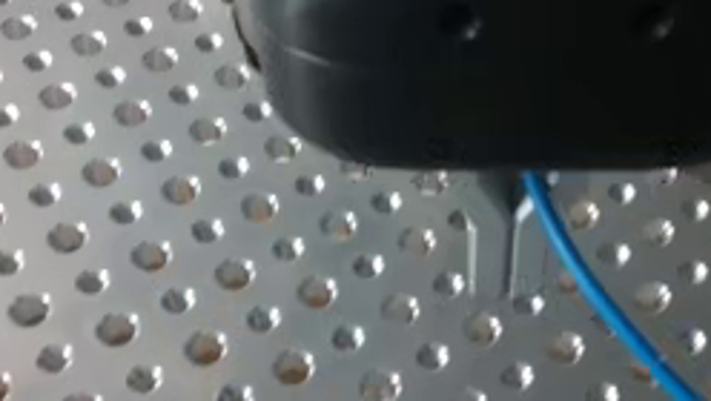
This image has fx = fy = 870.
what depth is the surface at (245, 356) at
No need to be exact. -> About 20 cm
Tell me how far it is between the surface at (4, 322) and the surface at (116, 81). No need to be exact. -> About 8 cm
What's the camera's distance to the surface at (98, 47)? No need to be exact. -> About 25 cm
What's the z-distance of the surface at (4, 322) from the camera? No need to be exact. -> About 20 cm
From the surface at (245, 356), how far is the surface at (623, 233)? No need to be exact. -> About 10 cm
